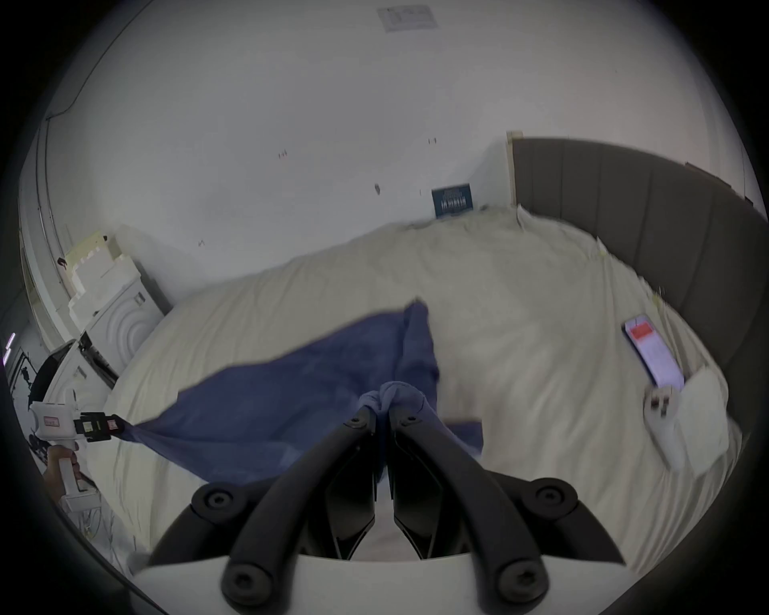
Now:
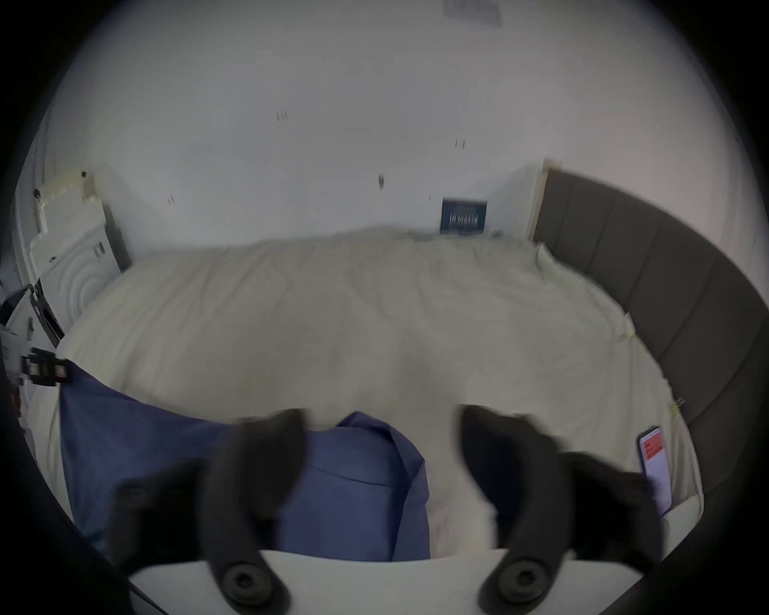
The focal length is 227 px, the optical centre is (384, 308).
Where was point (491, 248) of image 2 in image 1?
[479, 219]
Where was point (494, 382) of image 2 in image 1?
[484, 300]
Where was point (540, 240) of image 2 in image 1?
[519, 202]
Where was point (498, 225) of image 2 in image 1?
[483, 200]
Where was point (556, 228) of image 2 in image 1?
[529, 188]
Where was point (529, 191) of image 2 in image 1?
[502, 165]
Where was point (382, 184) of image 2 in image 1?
[379, 191]
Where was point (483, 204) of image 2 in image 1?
[466, 186]
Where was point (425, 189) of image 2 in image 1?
[415, 186]
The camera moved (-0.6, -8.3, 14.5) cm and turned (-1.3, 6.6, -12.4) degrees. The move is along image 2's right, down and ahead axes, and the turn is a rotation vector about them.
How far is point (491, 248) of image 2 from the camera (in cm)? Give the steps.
In image 1: (479, 219)
Lens distortion: too large to triangulate
Depth ≈ 58.3 cm
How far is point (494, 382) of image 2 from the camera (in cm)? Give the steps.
In image 1: (484, 300)
Lens distortion: too large to triangulate
Depth ≈ 26.0 cm
